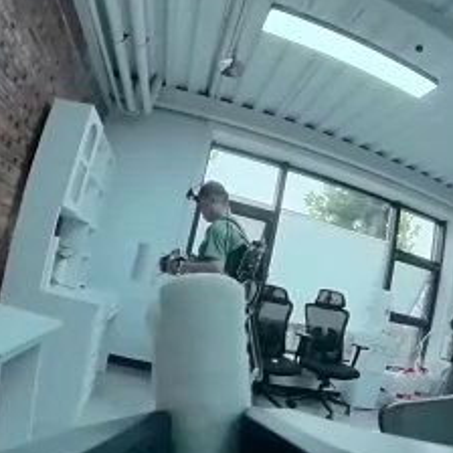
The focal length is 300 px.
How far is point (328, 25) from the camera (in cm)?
135.6
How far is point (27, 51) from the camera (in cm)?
126.4
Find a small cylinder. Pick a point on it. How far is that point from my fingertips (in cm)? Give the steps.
Where the fingertips would meet: at (221, 403), depth ≈ 11.0 cm
Small cylinder: at (203, 350), depth ≈ 10.2 cm
Ahead = object depth - fingertip depth = 10.2 - 11.0 = -0.8 cm
Right of the fingertips ≈ -0.7 cm
Down from the fingertips ≈ -2.3 cm
Total distance = sqrt(ahead^2 + right^2 + down^2) = sqrt((-0.8)^2 + (-0.7)^2 + (-2.3)^2) = 2.5 cm
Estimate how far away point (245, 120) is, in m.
2.956
